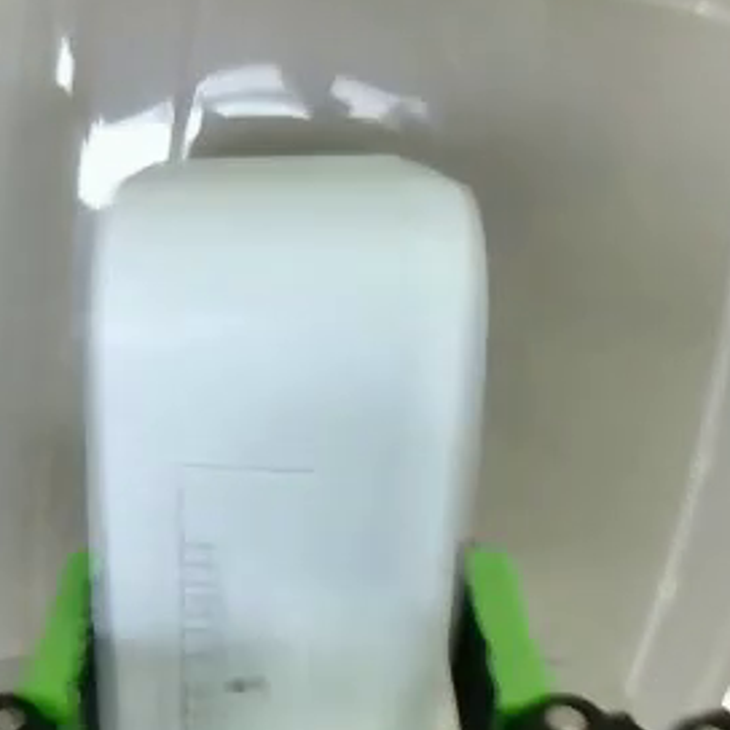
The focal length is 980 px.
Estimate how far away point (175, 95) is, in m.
0.18
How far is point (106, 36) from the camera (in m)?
0.18
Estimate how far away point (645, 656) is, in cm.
20.2
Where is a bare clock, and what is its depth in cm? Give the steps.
Position in the image: (280, 460)
Endpoints: (89, 542), (457, 542)
Size in the image = 457 − 89 = 368 px
Real size ≈ 4.9 cm
Depth = focal length × real size / size in the image = 980 × 4.9 / 368 = 13.0 cm
